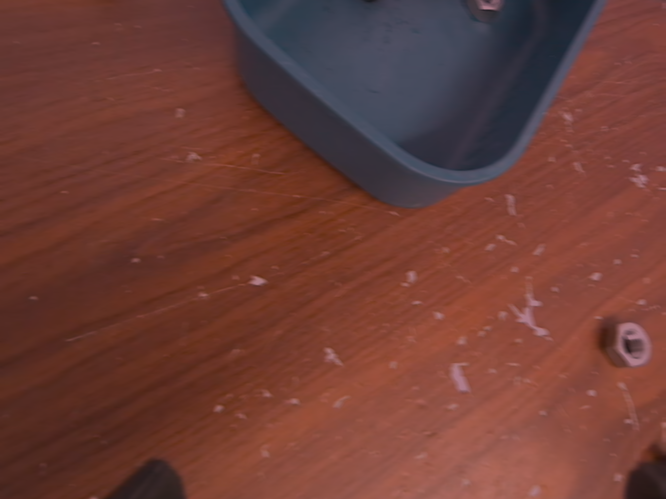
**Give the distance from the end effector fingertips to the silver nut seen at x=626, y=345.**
0.240 m

